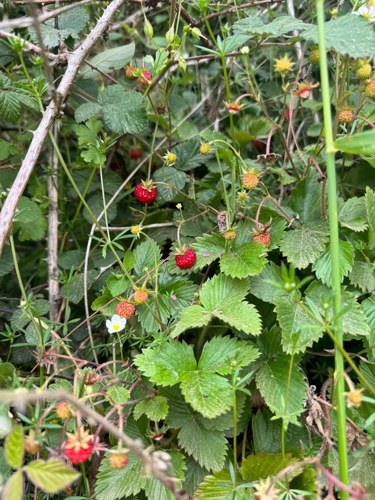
(1) depth of the thin green stalk near 233,144
Solution: roughly 31.9 cm
(2) Which is nearer to us in this shot, the point at 8,150 or the ripe red strawberry near 78,446?
Solution: the ripe red strawberry near 78,446
(3) How far is the point at 219,353 from where the picture was taken?
Solution: roughly 28.4 cm
(4) How far is the point at 137,118 from where the picture was taken?
Solution: roughly 33.8 cm
(5) How far is the ripe red strawberry near 78,446 from the point at 8,150?
Solution: roughly 24.7 cm
(6) For this image, determine the depth of the point at 125,113.
Solution: roughly 34.0 cm
